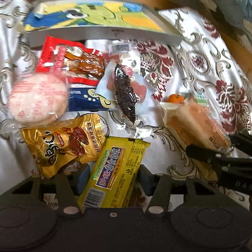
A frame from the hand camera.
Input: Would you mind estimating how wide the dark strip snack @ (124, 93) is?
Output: 2.7 cm
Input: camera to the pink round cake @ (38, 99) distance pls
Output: 13.8 cm
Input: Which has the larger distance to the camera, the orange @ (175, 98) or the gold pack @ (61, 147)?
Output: the orange
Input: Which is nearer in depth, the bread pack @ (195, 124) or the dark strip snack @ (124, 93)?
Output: the bread pack
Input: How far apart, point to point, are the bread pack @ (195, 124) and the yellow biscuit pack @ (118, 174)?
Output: 11.3 cm
